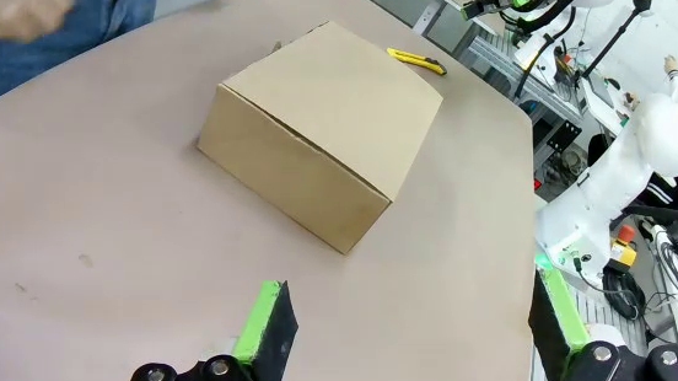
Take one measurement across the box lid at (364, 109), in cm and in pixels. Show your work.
Actual span ≈ 17.5 cm
Endpoints: (279, 50), (419, 147)
Span in the image = √((419 - 279)² + (147 - 50)²) = 170 px
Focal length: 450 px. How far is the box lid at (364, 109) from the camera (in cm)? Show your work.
Distance = focal length · actual span / span in the image = 450 · 17.5 / 170 = 46.3 cm
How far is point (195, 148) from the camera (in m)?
0.411
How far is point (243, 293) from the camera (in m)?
0.334
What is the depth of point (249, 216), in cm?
39.1
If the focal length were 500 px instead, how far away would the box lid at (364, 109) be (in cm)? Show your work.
Distance = focal length · actual span / span in the image = 500 · 17.5 / 170 = 51.5 cm
